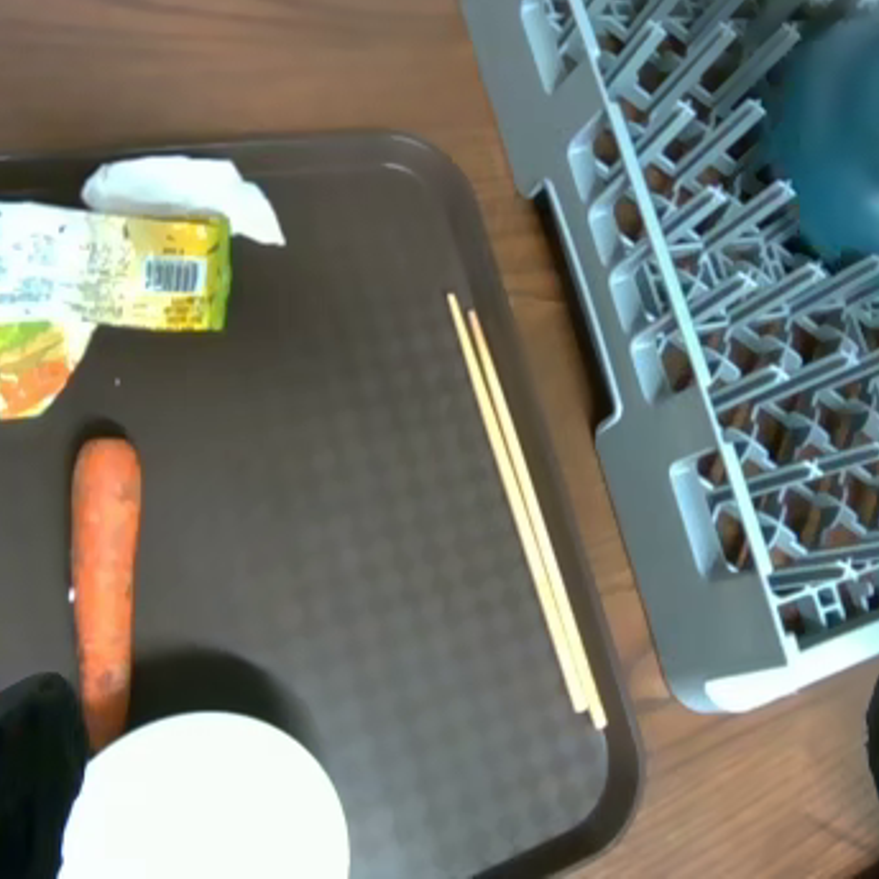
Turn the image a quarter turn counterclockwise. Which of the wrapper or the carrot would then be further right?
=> The carrot.
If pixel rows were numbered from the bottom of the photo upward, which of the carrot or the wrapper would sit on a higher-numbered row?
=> The wrapper.
